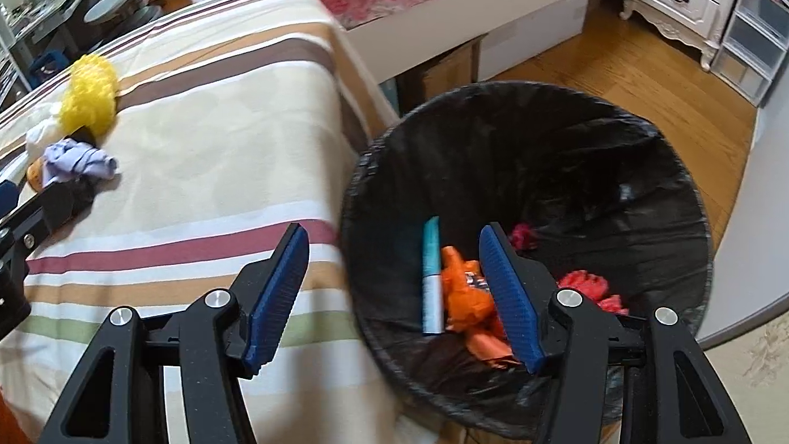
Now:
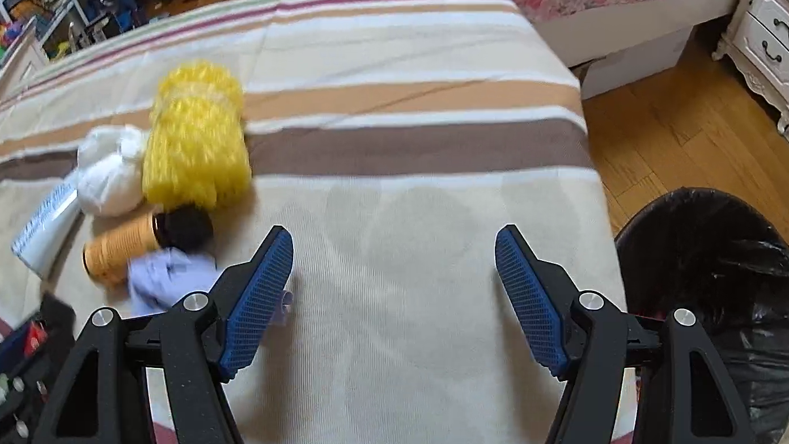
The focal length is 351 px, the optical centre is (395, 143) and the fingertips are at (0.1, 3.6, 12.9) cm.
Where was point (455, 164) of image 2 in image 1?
[217, 76]
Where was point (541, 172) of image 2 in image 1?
[265, 67]
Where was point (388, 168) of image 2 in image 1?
[183, 88]
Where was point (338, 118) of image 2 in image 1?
[165, 73]
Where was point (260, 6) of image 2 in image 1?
[142, 32]
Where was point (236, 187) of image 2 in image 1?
[108, 118]
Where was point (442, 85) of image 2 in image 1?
[226, 43]
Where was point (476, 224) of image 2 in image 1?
[218, 101]
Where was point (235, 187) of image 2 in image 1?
[107, 118]
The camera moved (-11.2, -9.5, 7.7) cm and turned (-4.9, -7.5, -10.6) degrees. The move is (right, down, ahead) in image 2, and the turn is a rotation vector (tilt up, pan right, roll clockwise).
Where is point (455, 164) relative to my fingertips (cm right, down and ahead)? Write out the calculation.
Same point in image 1: (217, 76)
Lens distortion: too large to triangulate
Depth ≈ 15.4 cm
Right of the camera = (x - centre x) · depth / focal length = (455 - 395) · 15.4 / 351 = 2.6 cm
Down from the camera = (y - centre y) · depth / focal length = (164 - 143) · 15.4 / 351 = 0.9 cm
From the fingertips = (right, down, depth) - fingertips = (2.6, 0.9, 15.4) - (0.1, 3.6, 12.9) = (2.5, -2.7, 2.5) cm
Would closing now pinch that exact spot? no
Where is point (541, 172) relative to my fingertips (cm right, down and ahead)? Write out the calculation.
Same point in image 1: (265, 67)
Lens distortion: too large to triangulate
Depth ≈ 14.8 cm
Right of the camera ≈ 6.6 cm
Down from the camera ≈ 1.3 cm
From the fingertips = (right, down, depth) - fingertips = (6.6, 1.3, 14.8) - (0.1, 3.6, 12.9) = (6.5, -2.3, 1.9) cm
Would closing now pinch that exact spot? no
